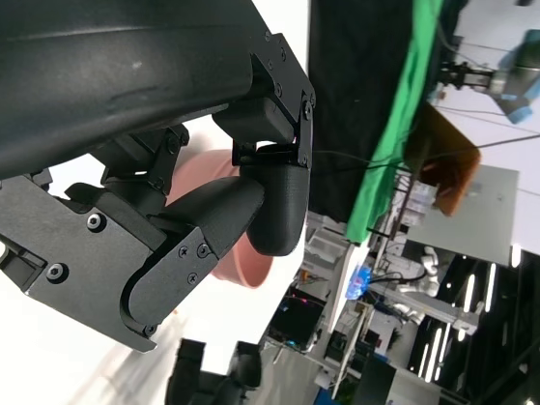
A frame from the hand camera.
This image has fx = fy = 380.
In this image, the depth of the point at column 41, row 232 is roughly 0.07 meters.
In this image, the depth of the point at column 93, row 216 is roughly 0.08 meters.
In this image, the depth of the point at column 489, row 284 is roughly 5.23 meters.
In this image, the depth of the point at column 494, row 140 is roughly 2.09 meters.
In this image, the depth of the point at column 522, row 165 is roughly 2.14 meters.
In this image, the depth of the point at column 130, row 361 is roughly 0.38 meters.
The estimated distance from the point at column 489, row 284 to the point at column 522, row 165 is 3.70 meters.
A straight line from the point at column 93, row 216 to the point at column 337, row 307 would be 1.58 meters long.
